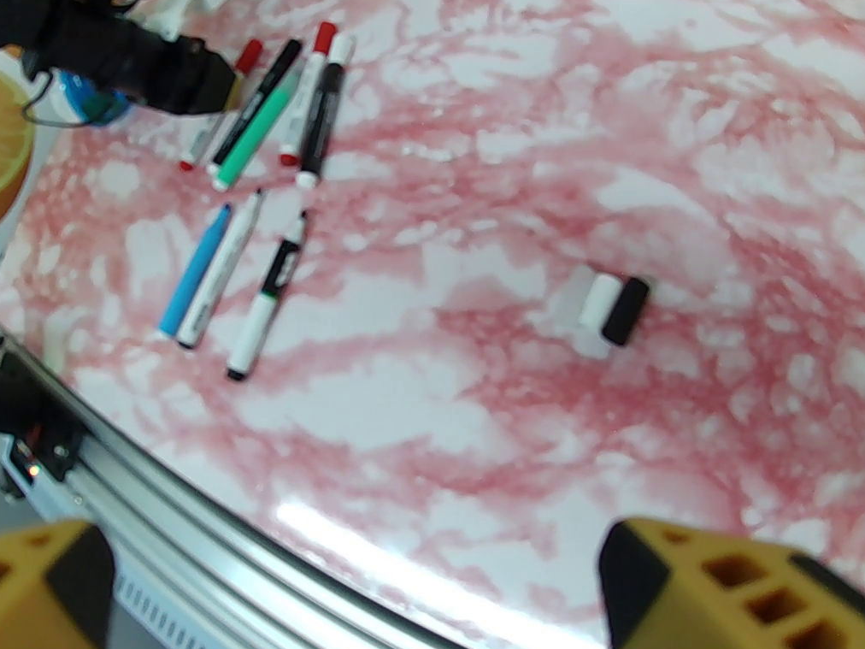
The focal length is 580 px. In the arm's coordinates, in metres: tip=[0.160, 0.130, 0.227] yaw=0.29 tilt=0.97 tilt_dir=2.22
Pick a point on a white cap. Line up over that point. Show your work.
White cap: pixel (343, 45)
Spot straight below the gripper: (552, 524)
Error right in the image ~ -0.117 m
Error up in the image ~ 0.374 m
Image right, in the arm's axes = (cos(yaw), sin(yaw)) = (cos(0.29), sin(0.29)) = (0.958, 0.286)
Image up, in the arm's axes = (-sin(yaw), cos(yaw)) = (-0.286, 0.958)
Move = error right * image right + error up * image up = -0.117 * (0.958, 0.286) + 0.374 * (-0.286, 0.958) = (-0.219, 0.325) m
New position = tip + move = (0.160, 0.130) + (-0.219, 0.325) = (-0.059, 0.455) m
Length of the move = sqrt((-0.219)**2 + 0.325**2) = 0.392 m
Already lined up (within 0.02 m)? 0.392 >= 0.02, so no
